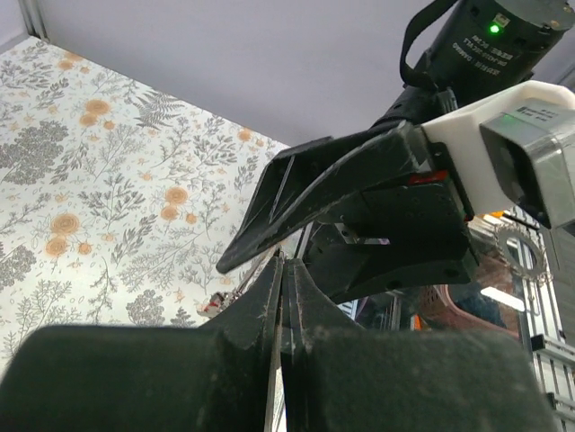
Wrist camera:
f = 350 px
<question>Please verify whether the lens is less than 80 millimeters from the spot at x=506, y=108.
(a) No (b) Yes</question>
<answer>(a)</answer>
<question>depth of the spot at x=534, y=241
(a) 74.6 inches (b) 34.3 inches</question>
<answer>(b)</answer>
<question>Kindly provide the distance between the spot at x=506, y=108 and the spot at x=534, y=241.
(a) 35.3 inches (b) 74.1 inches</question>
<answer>(a)</answer>
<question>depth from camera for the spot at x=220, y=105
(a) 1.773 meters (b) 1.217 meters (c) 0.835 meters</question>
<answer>(c)</answer>
